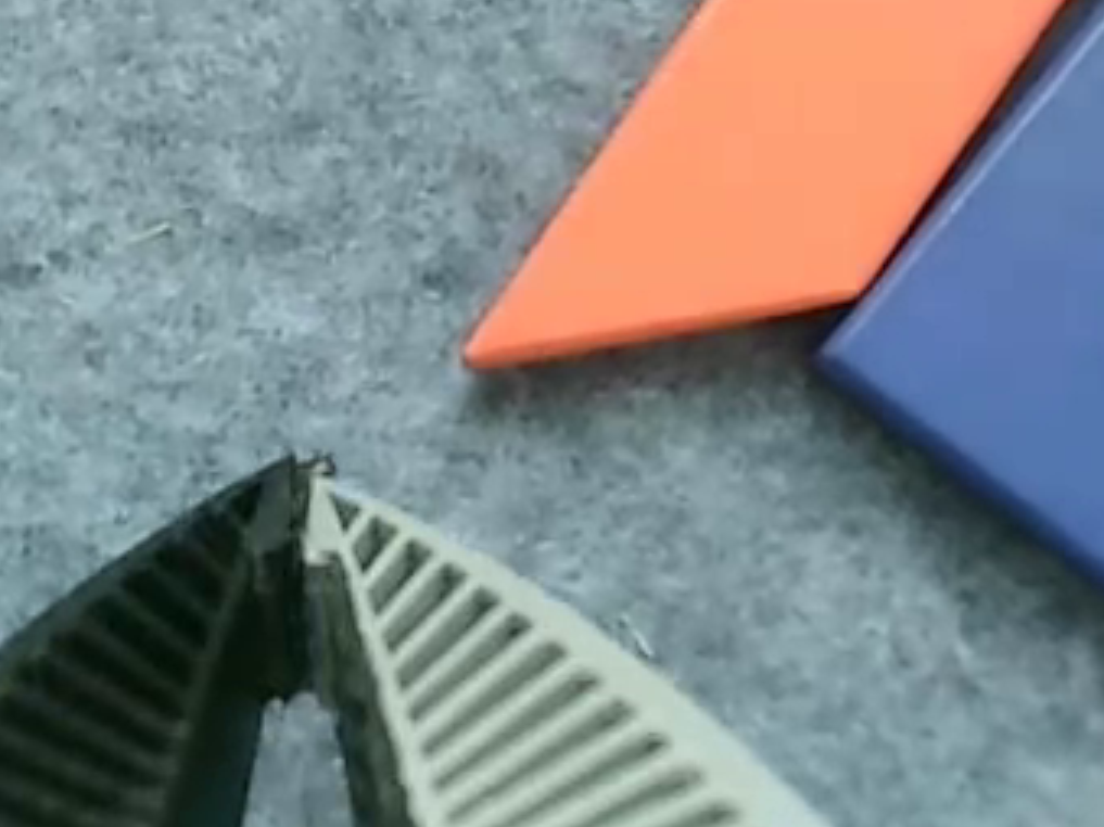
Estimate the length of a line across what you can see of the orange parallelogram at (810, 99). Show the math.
True span ~ 2.5 cm
Edges: (694, 17), (935, 188)
Span in the image = sqrt((935 - 694)**2 + (188 - 17)**2) = 296 px
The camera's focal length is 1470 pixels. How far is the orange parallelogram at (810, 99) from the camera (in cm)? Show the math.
Distance = focal length * true span / span in the image = 1470 * 2.5 / 296 = 12.4 cm
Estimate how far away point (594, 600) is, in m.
0.133
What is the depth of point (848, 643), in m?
0.130
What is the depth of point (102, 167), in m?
0.141
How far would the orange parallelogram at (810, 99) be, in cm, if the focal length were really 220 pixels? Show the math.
Distance = focal length * true span / span in the image = 220 * 2.5 / 296 = 1.9 cm
